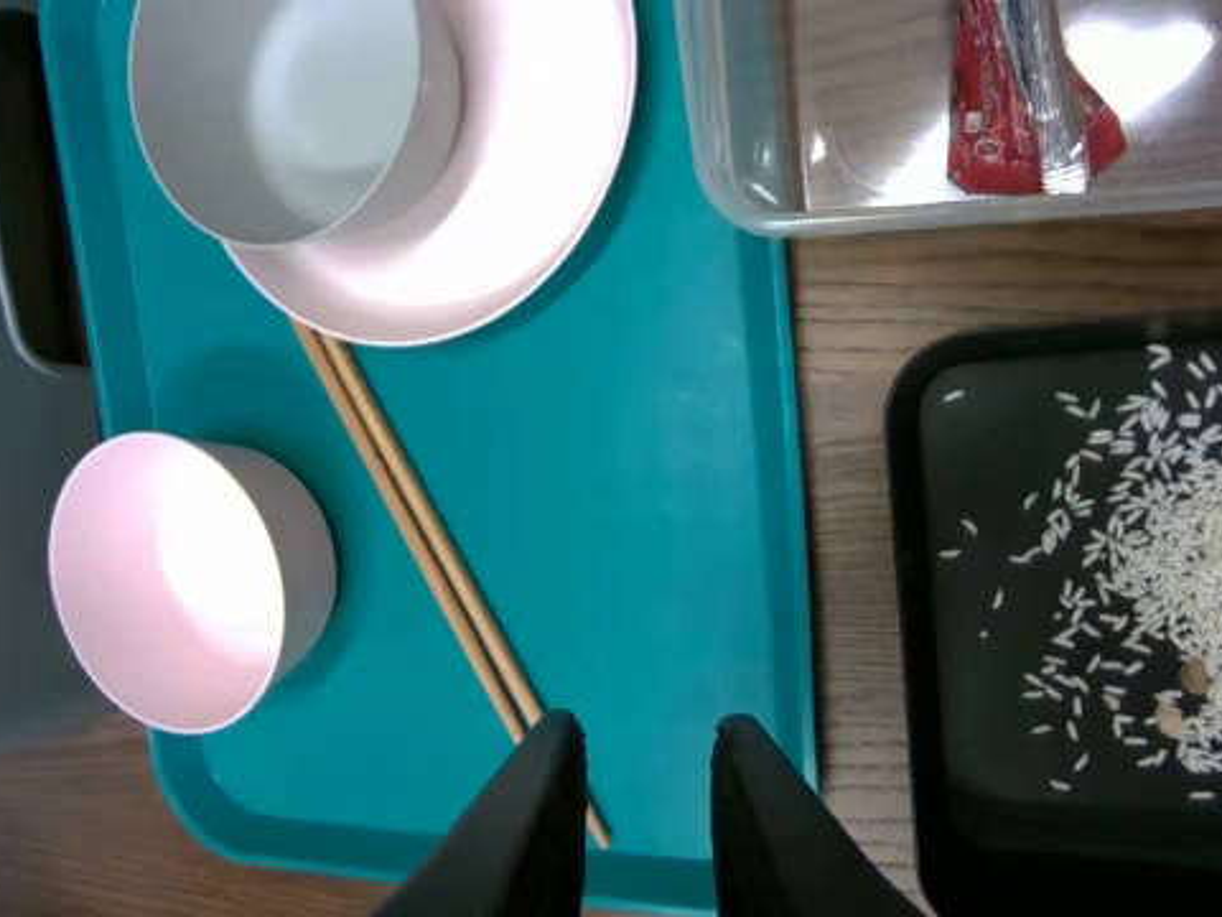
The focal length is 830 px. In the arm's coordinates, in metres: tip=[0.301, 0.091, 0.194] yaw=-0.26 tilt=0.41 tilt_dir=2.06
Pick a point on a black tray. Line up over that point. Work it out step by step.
Black tray: pixel (1106, 849)
Going straight down, the gripper lands at: (806, 489)
Error right in the picture ≈ 0.101 m
Error up in the picture ≈ -0.117 m
Picture right, in the arm's axes = (cos(yaw), sin(yaw)) = (cos(-0.26), sin(-0.26)) = (0.966, -0.257)
Picture up, in the arm's axes = (-sin(yaw), cos(yaw)) = (0.257, 0.966)
Move = error right × picture right + error up × picture up = 0.101 × (0.966, -0.257) + (-0.117) × (0.257, 0.966) = (0.067, -0.139) m
Goal = tip + move = (0.301, 0.091) + (0.067, -0.139) = (0.368, -0.048) m
Distance to move = √(0.067² + (-0.139)²) = 0.154 m
Already lined up (within 0.02 m)? 0.154 ≥ 0.02, so no
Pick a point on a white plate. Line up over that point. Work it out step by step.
White plate: pixel (400, 289)
Going straight down, the gripper lands at: (806, 489)
Error right in the picture ≈ -0.157 m
Error up in the picture ≈ 0.068 m
Picture right, in the arm's axes = (cos(yaw), sin(yaw)) = (cos(-0.26), sin(-0.26)) = (0.966, -0.257)
Picture up, in the arm's axes = (-sin(yaw), cos(yaw)) = (0.257, 0.966)
Move = error right × picture right + error up × picture up = -0.157 × (0.966, -0.257) + 0.068 × (0.257, 0.966) = (-0.134, 0.106) m
Goal = tip + move = (0.301, 0.091) + (-0.134, 0.106) = (0.167, 0.197) m
Distance to move = √((-0.134)² + 0.106²) = 0.171 m
Already lined up (within 0.02 m)? 0.171 ≥ 0.02, so no
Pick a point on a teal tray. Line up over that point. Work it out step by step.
Teal tray: pixel (596, 421)
Going straight down, the gripper lands at: (806, 489)
Error right in the picture ≈ -0.078 m
Error up in the picture ≈ 0.018 m
Picture right, in the arm's axes = (cos(yaw), sin(yaw)) = (cos(-0.26), sin(-0.26)) = (0.966, -0.257)
Picture up, in the arm's axes = (-sin(yaw), cos(yaw)) = (0.257, 0.966)
Move = error right × picture right + error up × picture up = -0.078 × (0.966, -0.257) + 0.018 × (0.257, 0.966) = (-0.071, 0.037) m
Goal = tip + move = (0.301, 0.091) + (-0.071, 0.037) = (0.230, 0.128) m
Distance to move = √((-0.071)² + 0.037²) = 0.080 m
Already lined up (within 0.02 m)? 0.080 ≥ 0.02, so no
